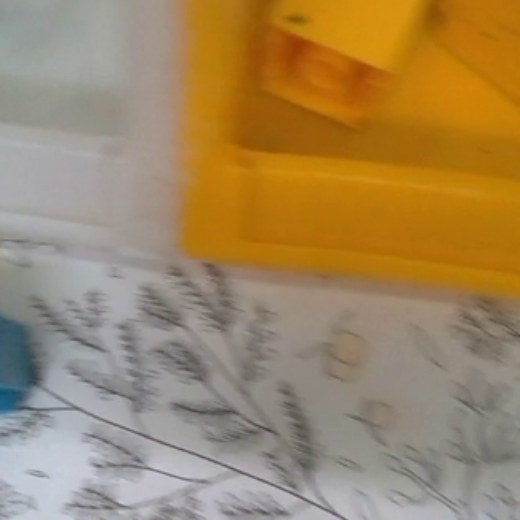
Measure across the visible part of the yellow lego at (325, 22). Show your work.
Physical size ≈ 3.4 cm
Opposite edges: (273, 4), (406, 51)
Size in pixels = √((406 - 273)² + (51 - 4)²) = 141 px
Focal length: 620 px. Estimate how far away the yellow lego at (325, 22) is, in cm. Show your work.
Depth = focal length · physical size / size in pixels = 620 · 3.4 / 141 = 15.0 cm
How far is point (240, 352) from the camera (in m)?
0.173
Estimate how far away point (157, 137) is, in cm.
12.5
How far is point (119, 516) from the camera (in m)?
0.170
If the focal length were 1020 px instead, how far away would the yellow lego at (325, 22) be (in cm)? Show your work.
Depth = focal length · physical size / size in pixels = 1020 · 3.4 / 141 = 24.6 cm
